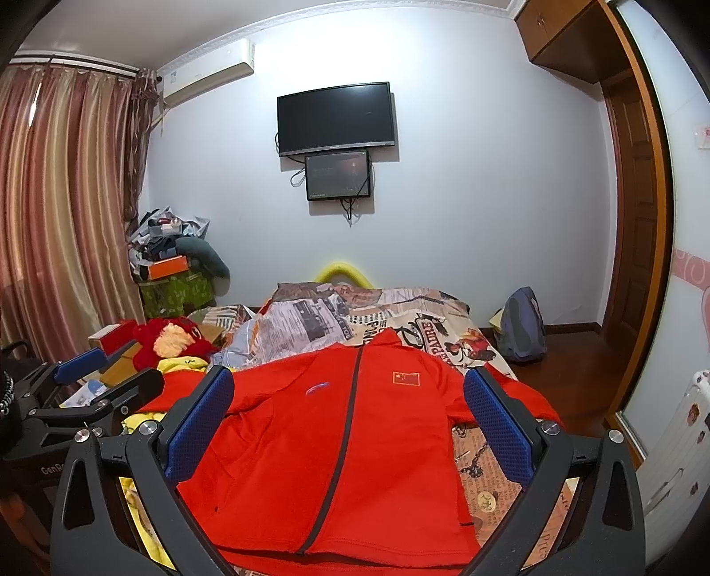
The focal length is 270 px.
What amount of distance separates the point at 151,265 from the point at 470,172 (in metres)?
2.054

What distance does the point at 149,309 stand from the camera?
1.578 m

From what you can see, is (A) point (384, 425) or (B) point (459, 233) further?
(B) point (459, 233)

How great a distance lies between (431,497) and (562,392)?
135.8 centimetres

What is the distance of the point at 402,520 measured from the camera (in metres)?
0.233

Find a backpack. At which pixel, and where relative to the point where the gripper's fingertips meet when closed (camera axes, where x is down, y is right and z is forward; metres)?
[522, 328], offset (0.180, 1.055, 1.263)

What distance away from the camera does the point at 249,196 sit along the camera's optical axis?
5.619 ft

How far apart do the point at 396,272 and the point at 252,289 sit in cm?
103.7

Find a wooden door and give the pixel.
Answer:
(630, 213)

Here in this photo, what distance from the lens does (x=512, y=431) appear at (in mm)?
69

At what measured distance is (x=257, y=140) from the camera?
1.577 metres

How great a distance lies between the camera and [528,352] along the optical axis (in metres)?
1.341

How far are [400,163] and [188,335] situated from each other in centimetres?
143.0

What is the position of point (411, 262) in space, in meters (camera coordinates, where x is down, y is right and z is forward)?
(-0.189, 0.405, 1.676)

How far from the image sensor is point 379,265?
171.7cm

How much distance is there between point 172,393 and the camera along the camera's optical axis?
1.708 feet

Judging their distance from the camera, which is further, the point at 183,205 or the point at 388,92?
the point at 183,205

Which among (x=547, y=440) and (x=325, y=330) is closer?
(x=547, y=440)

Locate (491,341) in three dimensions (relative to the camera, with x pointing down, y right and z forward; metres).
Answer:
(0.330, 0.981, 1.647)
